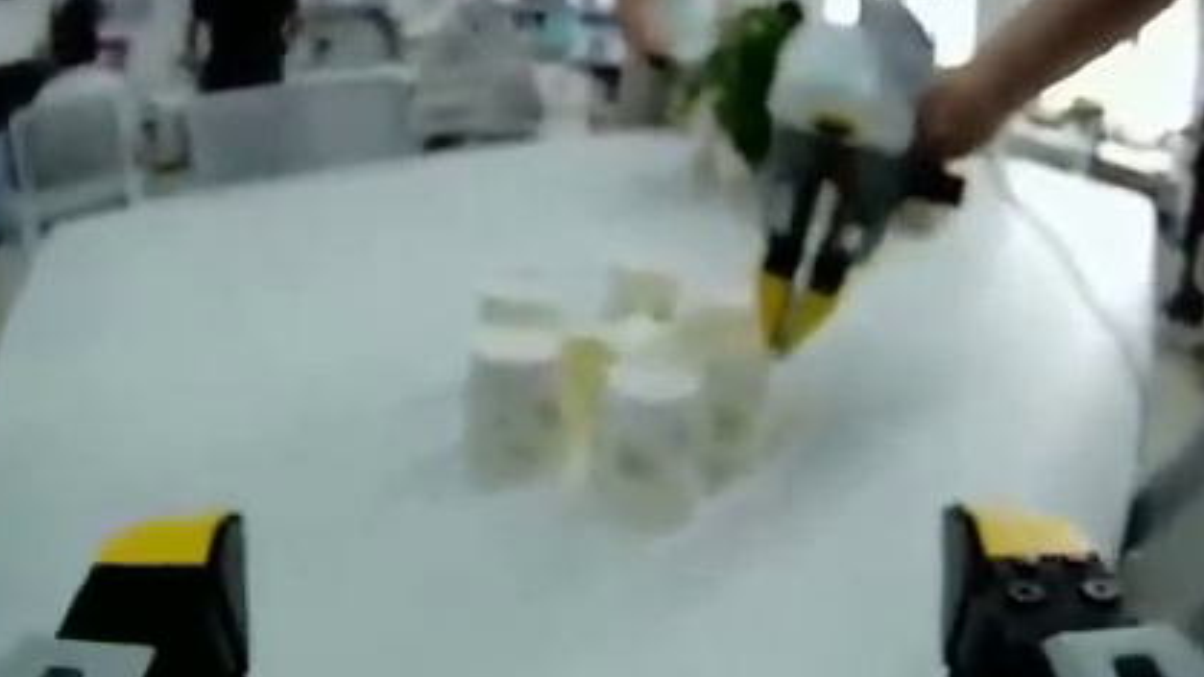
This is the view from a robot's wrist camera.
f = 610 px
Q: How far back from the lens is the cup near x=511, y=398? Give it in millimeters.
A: About 336 mm.
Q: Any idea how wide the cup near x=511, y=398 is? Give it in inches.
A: My estimate is 2.1 in.
